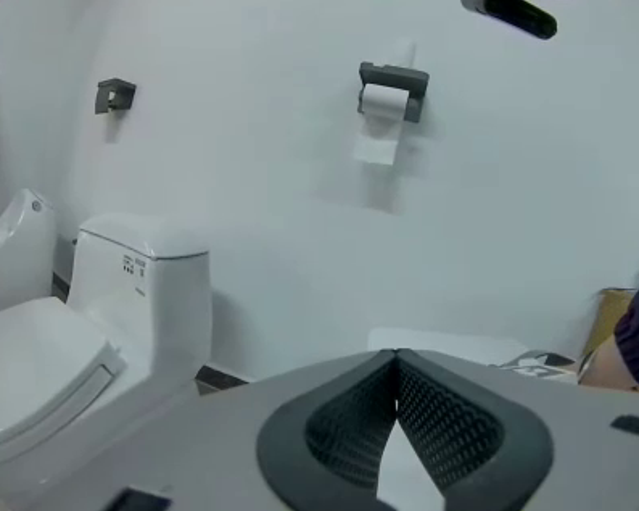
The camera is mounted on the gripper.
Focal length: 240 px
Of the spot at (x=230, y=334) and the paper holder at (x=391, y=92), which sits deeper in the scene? The farther one is the spot at (x=230, y=334).
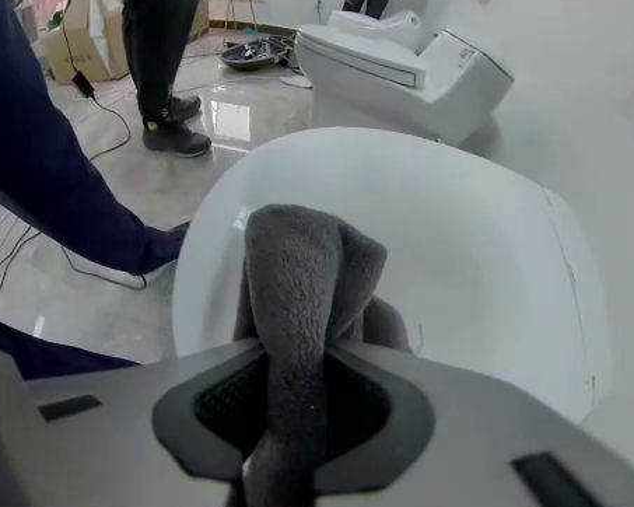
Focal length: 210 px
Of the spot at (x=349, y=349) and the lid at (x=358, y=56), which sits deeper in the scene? The farther one is the lid at (x=358, y=56).
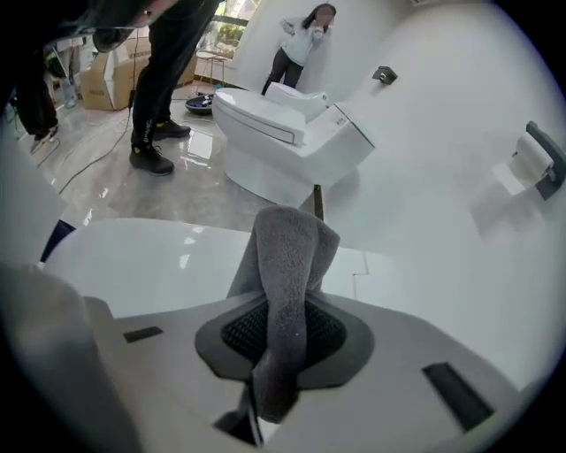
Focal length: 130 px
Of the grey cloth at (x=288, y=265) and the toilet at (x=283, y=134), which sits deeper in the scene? The farther one is the toilet.
